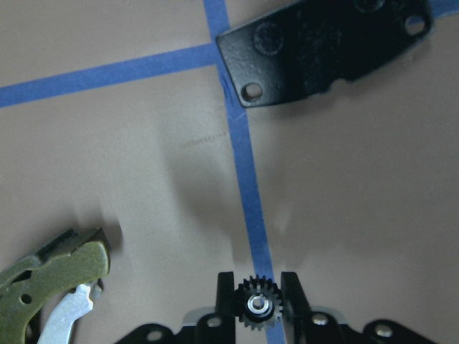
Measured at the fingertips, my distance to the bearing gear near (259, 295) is 1.0 cm.
